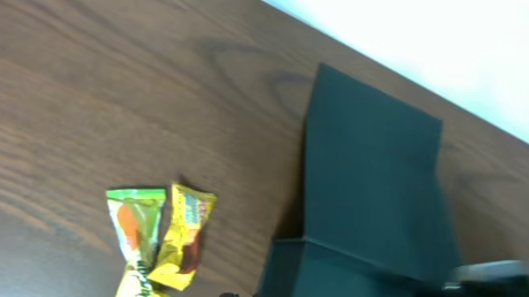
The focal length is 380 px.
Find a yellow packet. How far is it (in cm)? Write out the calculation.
Position in the image: (178, 259)
Opposite edges: (168, 285), (194, 191)
Size in pixels = sqrt((194 - 168)**2 + (285 - 191)**2) = 98 px
Physical size ~ 9.6 cm
Depth = focal length * physical size / size in pixels = 380 * 9.6 / 98 = 37.2 cm
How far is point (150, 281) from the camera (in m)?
0.342
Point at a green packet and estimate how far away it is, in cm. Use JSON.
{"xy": [135, 203], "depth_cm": 37.0}
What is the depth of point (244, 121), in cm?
43.9
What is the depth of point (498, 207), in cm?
53.0
